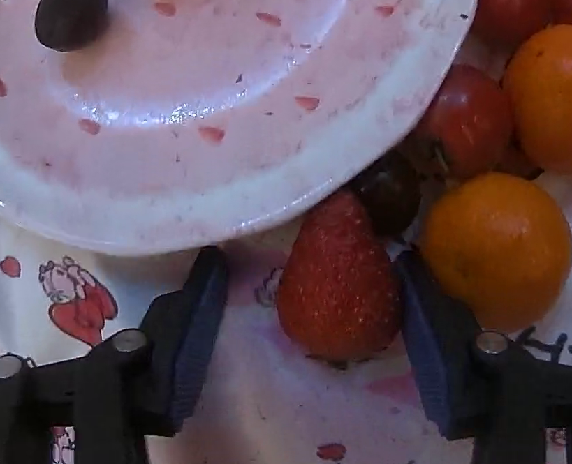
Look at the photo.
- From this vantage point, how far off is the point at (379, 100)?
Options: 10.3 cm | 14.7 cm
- 10.3 cm
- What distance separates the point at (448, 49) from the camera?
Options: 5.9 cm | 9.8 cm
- 9.8 cm
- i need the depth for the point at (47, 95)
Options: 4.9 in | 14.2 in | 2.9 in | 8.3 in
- 4.9 in
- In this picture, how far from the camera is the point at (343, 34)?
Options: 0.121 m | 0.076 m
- 0.121 m
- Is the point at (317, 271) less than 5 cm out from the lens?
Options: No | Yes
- No
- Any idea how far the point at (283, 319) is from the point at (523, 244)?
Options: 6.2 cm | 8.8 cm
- 6.2 cm
